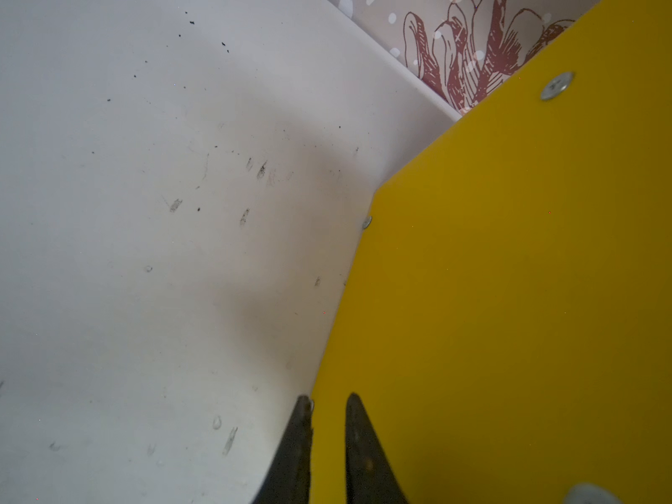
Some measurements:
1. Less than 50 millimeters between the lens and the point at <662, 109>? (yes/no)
No.
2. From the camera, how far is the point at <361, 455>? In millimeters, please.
70 millimeters.
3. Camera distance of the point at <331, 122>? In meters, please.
0.244 meters.
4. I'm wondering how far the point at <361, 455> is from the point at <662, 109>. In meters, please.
0.118 meters.
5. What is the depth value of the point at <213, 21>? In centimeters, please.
21.6 centimeters.
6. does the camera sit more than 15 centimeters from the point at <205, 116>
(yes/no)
Yes.
